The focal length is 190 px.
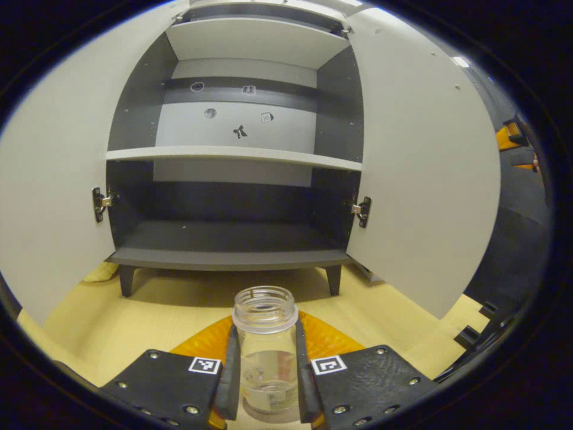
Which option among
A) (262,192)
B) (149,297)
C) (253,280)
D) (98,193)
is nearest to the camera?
(98,193)

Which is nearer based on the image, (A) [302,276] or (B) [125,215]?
(B) [125,215]

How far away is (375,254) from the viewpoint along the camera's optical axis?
0.970 feet

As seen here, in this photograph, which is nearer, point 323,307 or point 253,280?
point 323,307

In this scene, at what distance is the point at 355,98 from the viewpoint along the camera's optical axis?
1.093 ft

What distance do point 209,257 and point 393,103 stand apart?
1.458 ft

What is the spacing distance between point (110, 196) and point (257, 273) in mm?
385

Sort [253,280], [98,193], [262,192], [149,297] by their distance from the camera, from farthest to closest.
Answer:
[262,192]
[253,280]
[149,297]
[98,193]

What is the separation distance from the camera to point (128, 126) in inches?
9.90

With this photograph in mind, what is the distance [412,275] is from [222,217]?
1.615 ft

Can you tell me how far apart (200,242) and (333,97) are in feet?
1.738

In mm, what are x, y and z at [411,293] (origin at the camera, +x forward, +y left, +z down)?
(207, -183, 122)

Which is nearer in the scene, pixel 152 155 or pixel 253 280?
pixel 152 155

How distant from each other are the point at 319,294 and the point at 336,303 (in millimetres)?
49

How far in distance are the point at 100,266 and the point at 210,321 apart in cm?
31.0

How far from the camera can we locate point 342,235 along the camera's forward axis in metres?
0.400

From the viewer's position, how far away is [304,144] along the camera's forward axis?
553mm

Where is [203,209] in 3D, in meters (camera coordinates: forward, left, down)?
(0.510, 0.238, -0.019)

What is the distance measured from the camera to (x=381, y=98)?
0.258 meters

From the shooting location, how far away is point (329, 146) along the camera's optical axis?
1.533 feet

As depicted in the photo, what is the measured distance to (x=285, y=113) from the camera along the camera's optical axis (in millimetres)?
500

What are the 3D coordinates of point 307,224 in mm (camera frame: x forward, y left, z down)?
(548, -60, 30)
